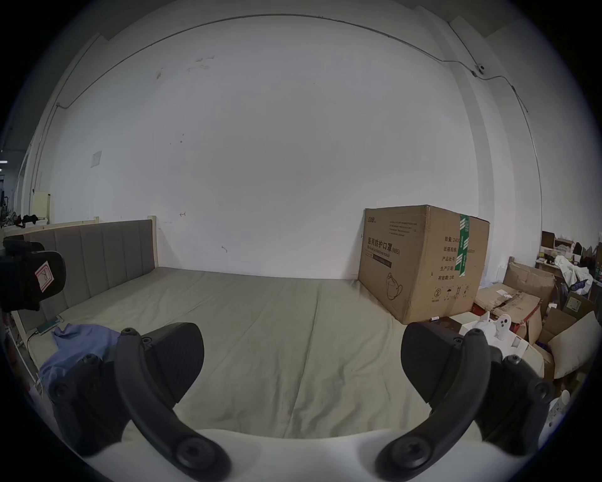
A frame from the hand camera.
Query: I'd like to know the distance between the spot at (247, 348) and the spot at (370, 288). (Unit: metres) Number only.
Result: 0.78
Query: Which one is farther, camera-wise: the spot at (281, 218) or the spot at (331, 372)?
Result: spot at (281, 218)
Query: I'm trying to figure out if the spot at (422, 258) or the spot at (317, 136) is closer to the camera. Which?
Result: spot at (422, 258)
Query: what's the real distance the spot at (281, 218) to the spot at (317, 136)
(Unit: metres) Number only.
Result: 0.59
Query: how much deeper in the frame is the spot at (370, 288) than the spot at (247, 348)
(Unit: metres) Number only.
Result: 0.53
